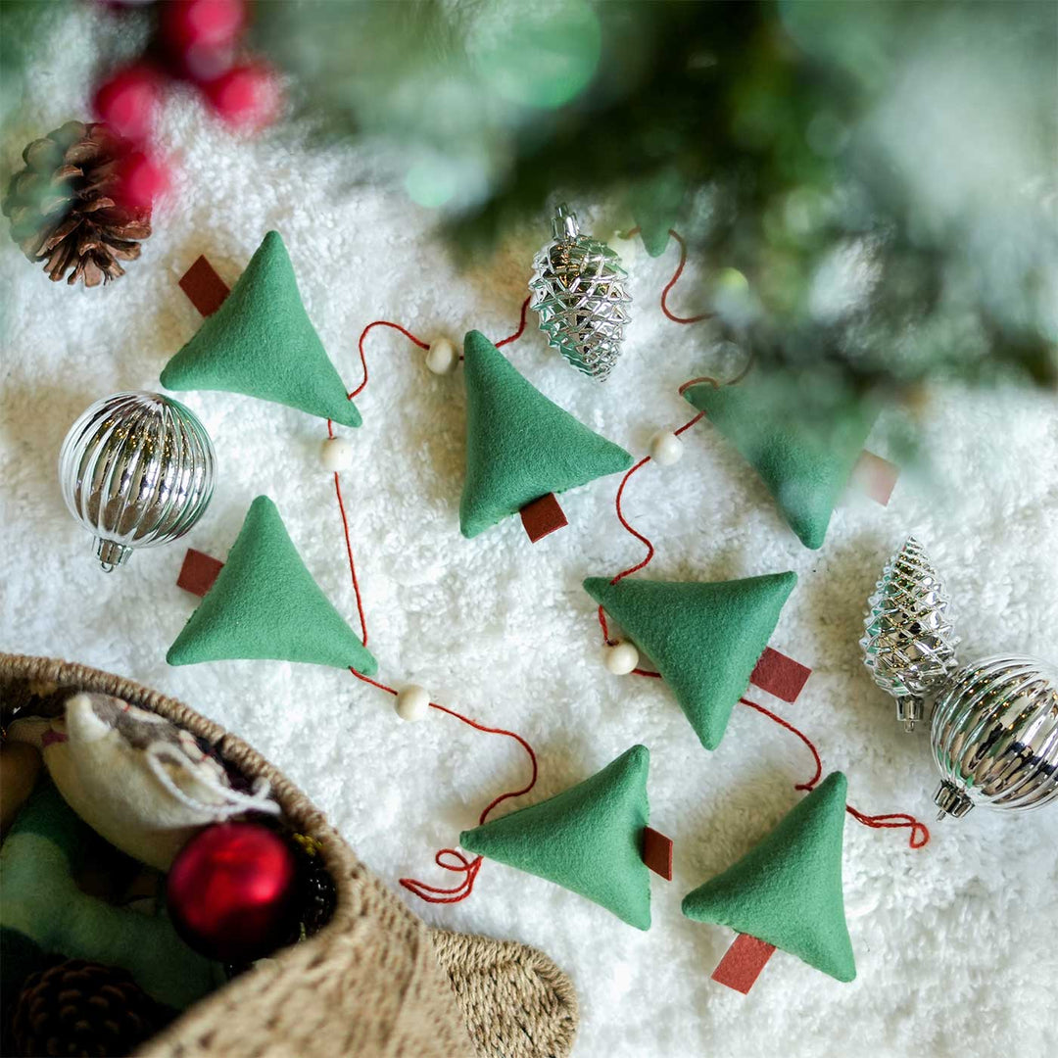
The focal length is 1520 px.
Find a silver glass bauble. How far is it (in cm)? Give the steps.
Location: (909, 632)
Opposite edges: (909, 537), (909, 729)
Span in pixels = 729 − 537 = 192 px
True span ≈ 8.2 cm
Depth = focal length × true span ÷ span in pixels = 1520 × 8.2 ÷ 192 = 64.9 cm
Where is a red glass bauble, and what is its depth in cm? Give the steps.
Location: (234, 891)
Opposite edges: (225, 962), (241, 823)
Span in pixels = √((241 − 225)² + (962 − 823)²) = 140 px
True span ≈ 5.4 cm
Depth = focal length × true span ÷ span in pixels = 1520 × 5.4 ÷ 140 = 58.6 cm
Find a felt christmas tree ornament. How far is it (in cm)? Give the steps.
Location: (698, 636)
Opposite edges: (589, 579), (755, 665)
Span in pixels = √((755 − 589)² + (665 − 579)²) = 187 px
True span ≈ 8.1 cm
Depth = focal length × true span ÷ span in pixels = 1520 × 8.1 ÷ 187 = 65.8 cm
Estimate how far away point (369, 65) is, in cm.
60.4
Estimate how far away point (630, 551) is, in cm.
69.1
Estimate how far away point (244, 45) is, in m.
0.656
